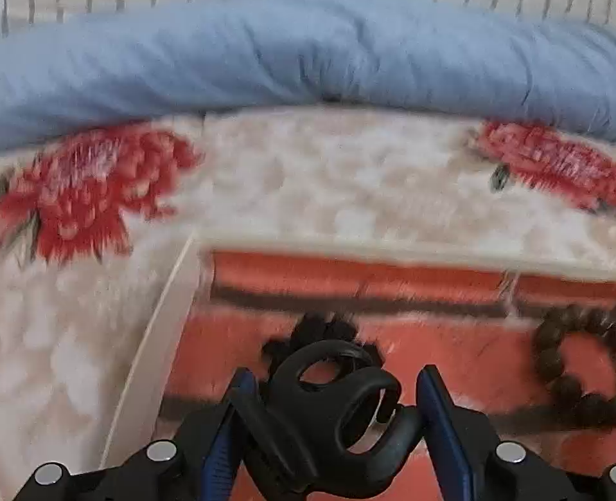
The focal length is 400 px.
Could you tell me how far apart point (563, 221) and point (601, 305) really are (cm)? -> 10.4 cm or so.
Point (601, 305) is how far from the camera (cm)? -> Its depth is about 23.7 cm.
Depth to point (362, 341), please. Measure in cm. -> Close to 21.6 cm.
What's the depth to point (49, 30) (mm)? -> 482 mm from the camera.
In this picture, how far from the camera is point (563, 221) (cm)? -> About 31.3 cm from the camera.
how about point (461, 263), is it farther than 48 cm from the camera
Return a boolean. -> false
